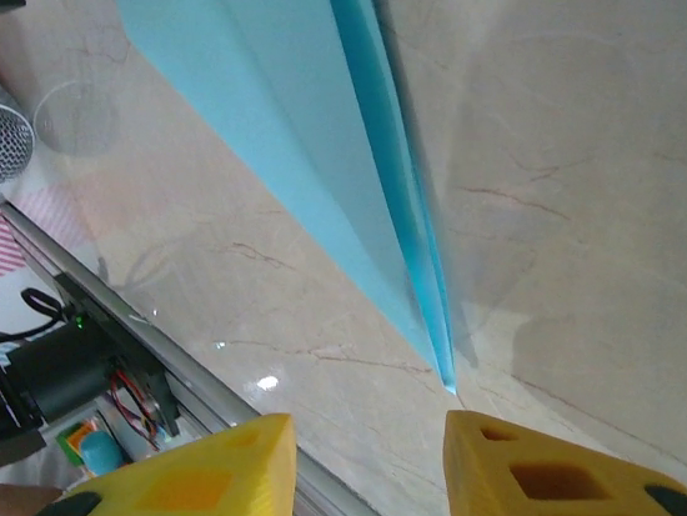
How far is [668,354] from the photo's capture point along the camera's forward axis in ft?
0.234

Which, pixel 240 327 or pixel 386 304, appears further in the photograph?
pixel 240 327

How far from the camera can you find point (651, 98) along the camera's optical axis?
59 millimetres

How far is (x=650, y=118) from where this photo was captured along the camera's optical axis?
2.36 inches

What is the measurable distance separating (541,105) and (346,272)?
66mm

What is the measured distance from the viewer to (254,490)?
66 mm

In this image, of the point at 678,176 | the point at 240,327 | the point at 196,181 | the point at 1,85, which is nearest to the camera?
the point at 678,176

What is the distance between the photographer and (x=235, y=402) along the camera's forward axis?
0.790ft

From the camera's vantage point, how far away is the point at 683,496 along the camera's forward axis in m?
0.060

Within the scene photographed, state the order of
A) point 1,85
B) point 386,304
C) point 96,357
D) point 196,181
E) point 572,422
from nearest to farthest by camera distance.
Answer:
point 572,422, point 386,304, point 196,181, point 1,85, point 96,357

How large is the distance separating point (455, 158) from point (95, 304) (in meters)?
0.381

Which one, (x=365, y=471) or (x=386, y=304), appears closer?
(x=386, y=304)

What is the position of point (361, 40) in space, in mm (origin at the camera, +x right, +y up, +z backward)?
(3, 39, -87)

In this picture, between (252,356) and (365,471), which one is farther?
(252,356)

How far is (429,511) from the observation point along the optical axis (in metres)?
0.146

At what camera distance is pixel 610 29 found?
5.9cm

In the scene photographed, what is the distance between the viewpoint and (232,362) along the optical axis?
21.7 centimetres

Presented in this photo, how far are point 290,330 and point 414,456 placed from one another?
0.055 meters

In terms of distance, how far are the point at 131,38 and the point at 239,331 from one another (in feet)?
0.359

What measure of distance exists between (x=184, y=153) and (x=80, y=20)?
6.8 cm

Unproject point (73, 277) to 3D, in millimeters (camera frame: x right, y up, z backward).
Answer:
(-228, -17, -420)

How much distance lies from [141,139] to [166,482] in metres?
0.144

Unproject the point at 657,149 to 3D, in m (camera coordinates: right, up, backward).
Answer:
(0.040, 0.014, -0.061)
